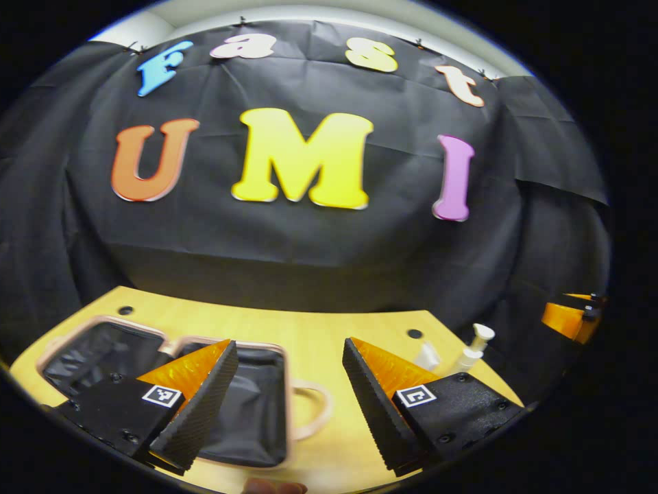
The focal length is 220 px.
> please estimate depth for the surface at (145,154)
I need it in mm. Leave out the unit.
386
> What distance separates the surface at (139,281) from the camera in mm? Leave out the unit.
466
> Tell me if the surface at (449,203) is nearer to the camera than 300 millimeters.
No
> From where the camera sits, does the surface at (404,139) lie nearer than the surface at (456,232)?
Yes
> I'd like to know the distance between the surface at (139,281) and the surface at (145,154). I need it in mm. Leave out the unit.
438
